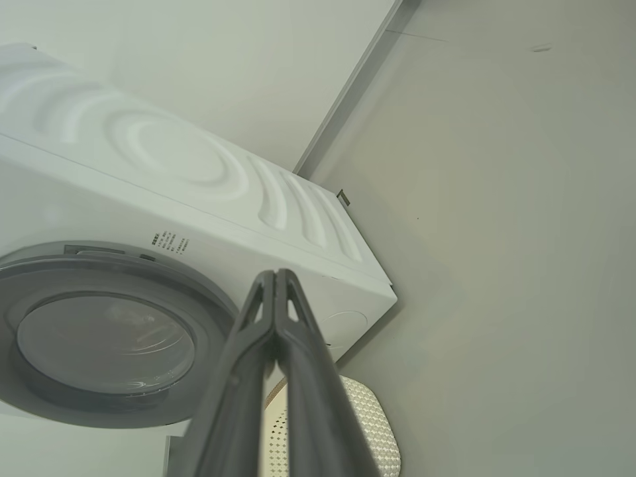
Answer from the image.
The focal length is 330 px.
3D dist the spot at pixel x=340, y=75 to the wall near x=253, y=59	25.3cm
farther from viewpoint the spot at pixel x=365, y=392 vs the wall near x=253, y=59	the wall near x=253, y=59
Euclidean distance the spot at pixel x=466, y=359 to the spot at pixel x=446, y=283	12.2cm
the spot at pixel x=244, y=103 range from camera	89.4cm
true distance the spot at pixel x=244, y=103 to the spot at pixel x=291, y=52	18.2cm
